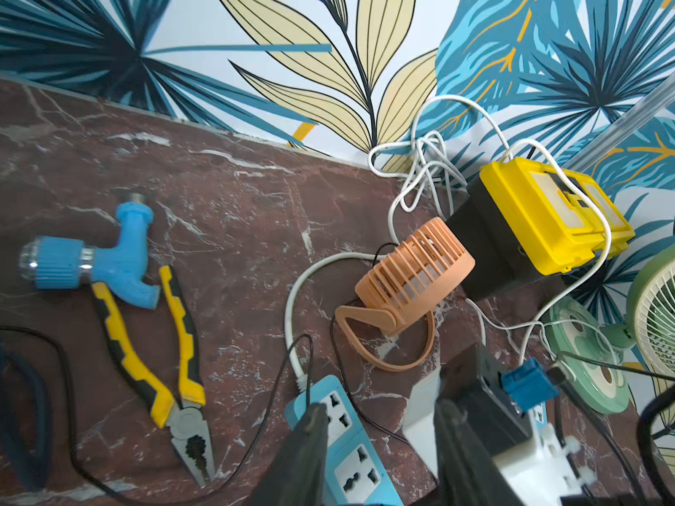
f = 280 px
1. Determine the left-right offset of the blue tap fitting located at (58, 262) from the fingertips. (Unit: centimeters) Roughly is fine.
The TCP must translate sideways to align with the blue tap fitting located at (58, 262), by 24 cm to the left.
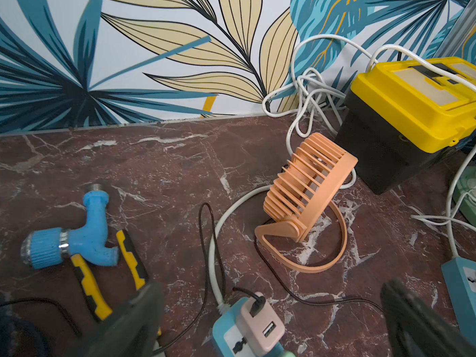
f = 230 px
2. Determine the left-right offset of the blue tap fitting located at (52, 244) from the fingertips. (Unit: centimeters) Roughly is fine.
The TCP must translate sideways to align with the blue tap fitting located at (52, 244), by 23 cm to the left.
